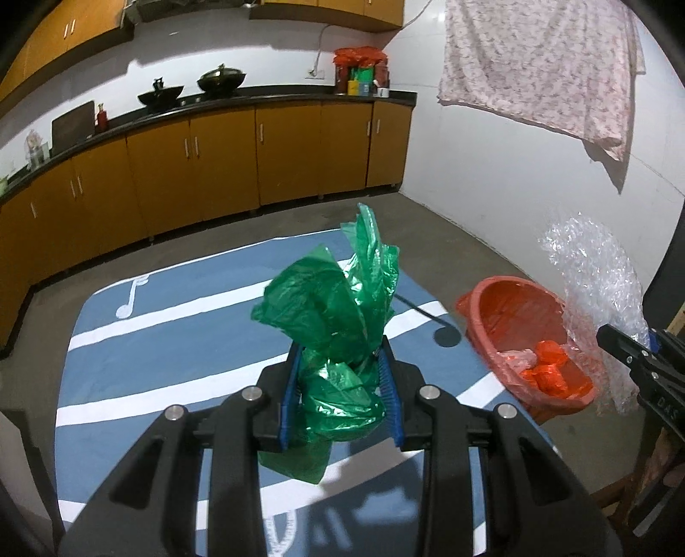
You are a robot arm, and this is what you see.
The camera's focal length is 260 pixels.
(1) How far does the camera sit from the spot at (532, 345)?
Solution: approximately 42.6 cm
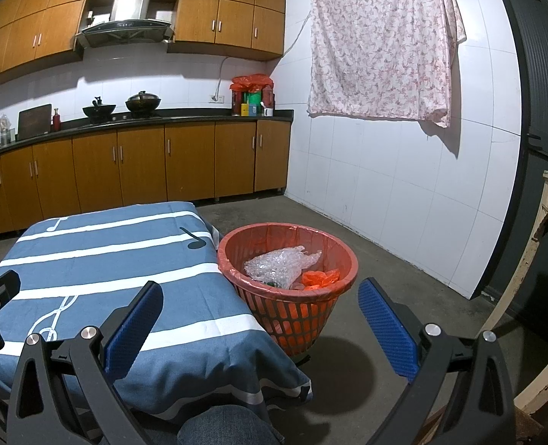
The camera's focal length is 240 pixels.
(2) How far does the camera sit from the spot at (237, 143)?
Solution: approximately 189.9 cm
